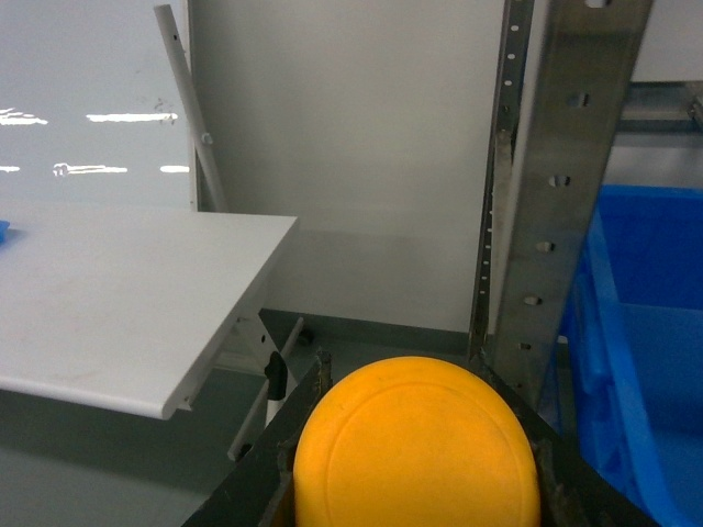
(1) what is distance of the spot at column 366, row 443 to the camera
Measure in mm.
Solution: About 66 mm.
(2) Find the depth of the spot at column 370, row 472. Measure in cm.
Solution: Around 6.4 cm.
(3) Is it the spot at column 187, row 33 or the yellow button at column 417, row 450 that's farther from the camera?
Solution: That's the spot at column 187, row 33.
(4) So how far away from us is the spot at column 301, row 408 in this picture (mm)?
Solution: It's about 77 mm away.
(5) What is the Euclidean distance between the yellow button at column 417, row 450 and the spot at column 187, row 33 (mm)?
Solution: Around 1042 mm.
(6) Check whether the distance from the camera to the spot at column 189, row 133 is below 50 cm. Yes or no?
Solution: No.
